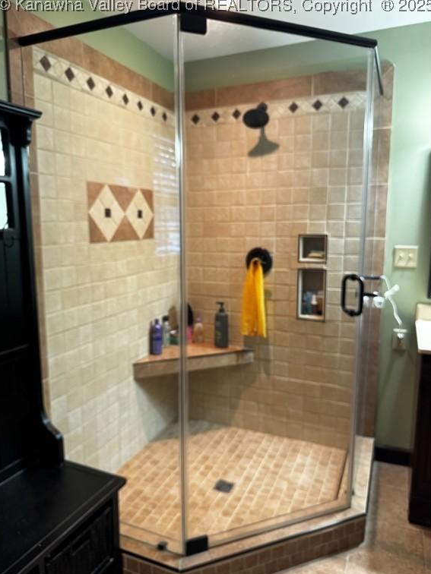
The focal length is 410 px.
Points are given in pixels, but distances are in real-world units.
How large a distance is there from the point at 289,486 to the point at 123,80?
7.43ft

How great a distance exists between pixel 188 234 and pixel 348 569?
187 centimetres

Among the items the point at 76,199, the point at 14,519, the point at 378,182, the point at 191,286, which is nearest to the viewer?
the point at 14,519

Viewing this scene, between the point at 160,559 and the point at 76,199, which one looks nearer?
the point at 160,559

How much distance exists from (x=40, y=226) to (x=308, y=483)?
180 cm

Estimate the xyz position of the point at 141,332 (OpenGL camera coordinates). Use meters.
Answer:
(-0.43, -0.27, -2.38)

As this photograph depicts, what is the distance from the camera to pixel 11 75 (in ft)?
4.94

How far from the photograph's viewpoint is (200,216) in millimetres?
2551

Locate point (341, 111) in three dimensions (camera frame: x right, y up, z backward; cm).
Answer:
(69, 96, -222)

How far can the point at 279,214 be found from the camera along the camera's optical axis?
243cm

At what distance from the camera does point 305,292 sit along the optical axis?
96.5 inches

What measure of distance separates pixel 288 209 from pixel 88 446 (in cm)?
169

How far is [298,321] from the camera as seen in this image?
2471mm

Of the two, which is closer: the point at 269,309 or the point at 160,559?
the point at 160,559

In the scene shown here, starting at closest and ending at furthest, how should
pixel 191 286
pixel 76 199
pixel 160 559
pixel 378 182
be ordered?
pixel 160 559 → pixel 76 199 → pixel 378 182 → pixel 191 286

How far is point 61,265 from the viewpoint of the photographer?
1.80 m

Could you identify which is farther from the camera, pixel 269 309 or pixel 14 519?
pixel 269 309

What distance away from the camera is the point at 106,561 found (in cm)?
139

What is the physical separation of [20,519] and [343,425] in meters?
1.79

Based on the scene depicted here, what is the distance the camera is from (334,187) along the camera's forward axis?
2.27m

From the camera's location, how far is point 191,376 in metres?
2.64

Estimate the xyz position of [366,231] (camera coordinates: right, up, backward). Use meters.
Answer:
(0.78, 0.28, -2.10)

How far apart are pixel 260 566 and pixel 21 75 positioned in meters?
2.15
